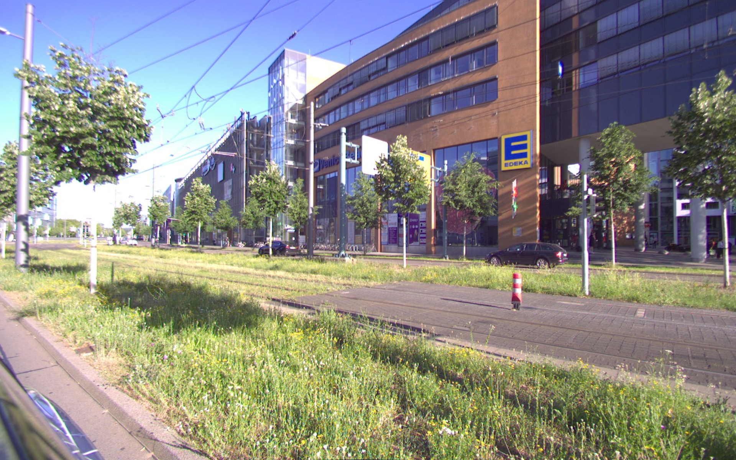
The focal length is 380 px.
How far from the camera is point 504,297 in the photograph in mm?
10810

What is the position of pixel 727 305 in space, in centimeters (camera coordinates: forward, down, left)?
(906, 177, -865)

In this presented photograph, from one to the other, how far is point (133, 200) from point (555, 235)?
4400cm

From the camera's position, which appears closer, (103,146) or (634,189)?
(103,146)

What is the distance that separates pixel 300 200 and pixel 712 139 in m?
35.5

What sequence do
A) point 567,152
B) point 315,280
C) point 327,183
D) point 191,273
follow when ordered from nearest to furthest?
point 315,280
point 191,273
point 567,152
point 327,183

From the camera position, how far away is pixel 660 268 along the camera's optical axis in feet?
71.5

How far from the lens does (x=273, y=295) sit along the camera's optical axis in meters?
11.2

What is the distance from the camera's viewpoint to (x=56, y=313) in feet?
22.1

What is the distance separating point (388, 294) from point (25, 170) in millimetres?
13569

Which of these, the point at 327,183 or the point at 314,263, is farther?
the point at 327,183

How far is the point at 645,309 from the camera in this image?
8871 mm

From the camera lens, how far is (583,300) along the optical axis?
10309 mm

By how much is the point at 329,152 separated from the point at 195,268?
3361 cm

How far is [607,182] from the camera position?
2255cm

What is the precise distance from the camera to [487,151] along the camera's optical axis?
34870mm

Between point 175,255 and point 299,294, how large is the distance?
2683 centimetres

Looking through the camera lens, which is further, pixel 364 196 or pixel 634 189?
pixel 364 196

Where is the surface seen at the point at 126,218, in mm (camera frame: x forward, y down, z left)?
(49273, -1325, 30346)

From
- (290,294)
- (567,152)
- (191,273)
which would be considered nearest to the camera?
(290,294)

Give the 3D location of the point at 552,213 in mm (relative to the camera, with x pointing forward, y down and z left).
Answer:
(35854, -1351, -17847)

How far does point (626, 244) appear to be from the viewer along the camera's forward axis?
5861 centimetres

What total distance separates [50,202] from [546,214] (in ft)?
121
